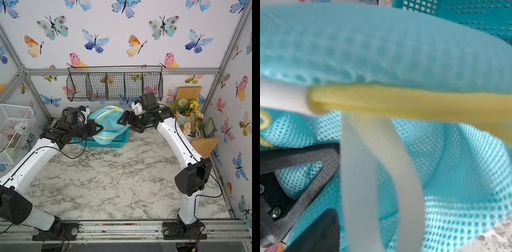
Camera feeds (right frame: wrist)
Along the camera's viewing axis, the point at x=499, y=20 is 13.4 inches out.
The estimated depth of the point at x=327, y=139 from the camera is 6.4 inches.
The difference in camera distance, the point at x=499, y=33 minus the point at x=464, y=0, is -2.0 inches.
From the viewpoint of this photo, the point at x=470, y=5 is 15.2 inches away.
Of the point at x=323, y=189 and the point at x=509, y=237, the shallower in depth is the point at x=323, y=189.
